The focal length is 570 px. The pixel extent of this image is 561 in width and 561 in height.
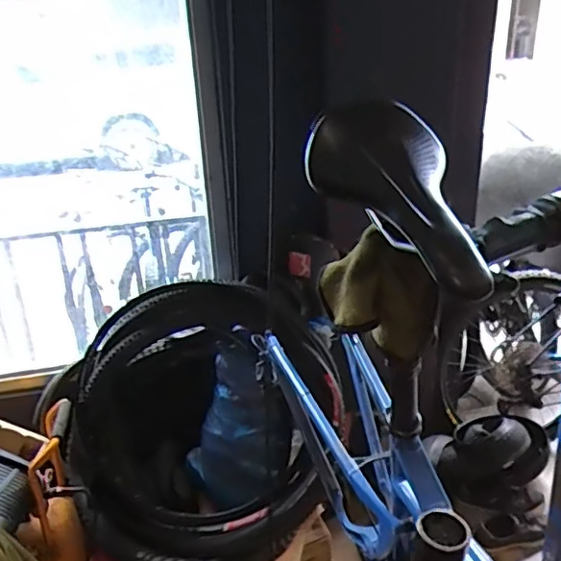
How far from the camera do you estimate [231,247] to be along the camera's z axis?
5.565ft

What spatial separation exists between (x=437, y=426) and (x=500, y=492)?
330 mm

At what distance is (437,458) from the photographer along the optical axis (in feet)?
6.11

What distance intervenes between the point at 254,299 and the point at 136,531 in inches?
26.87

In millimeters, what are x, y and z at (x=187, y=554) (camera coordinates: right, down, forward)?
(-236, 697, 1440)

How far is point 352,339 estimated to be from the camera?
3.560ft

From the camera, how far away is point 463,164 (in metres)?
1.69

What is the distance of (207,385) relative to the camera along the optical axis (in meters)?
1.69

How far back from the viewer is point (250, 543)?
4.689 ft

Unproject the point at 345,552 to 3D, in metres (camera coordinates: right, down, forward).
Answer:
(0.186, 0.781, 1.626)

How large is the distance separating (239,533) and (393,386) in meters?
0.95

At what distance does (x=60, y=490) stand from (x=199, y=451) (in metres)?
0.38

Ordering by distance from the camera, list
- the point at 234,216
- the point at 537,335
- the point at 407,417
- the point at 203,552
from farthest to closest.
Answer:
1. the point at 537,335
2. the point at 234,216
3. the point at 203,552
4. the point at 407,417

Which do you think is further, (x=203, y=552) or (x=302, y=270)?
(x=302, y=270)

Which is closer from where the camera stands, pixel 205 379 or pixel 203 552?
pixel 203 552

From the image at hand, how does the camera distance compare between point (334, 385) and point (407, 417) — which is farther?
point (334, 385)

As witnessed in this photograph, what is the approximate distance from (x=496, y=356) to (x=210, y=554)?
1.21m

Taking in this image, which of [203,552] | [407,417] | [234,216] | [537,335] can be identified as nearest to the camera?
[407,417]

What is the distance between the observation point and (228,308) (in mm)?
1490

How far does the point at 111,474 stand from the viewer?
1523mm

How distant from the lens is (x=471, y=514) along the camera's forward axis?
1768mm

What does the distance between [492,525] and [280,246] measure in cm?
108.9

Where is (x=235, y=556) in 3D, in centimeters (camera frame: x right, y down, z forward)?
(-11.3, 70.1, 143.9)
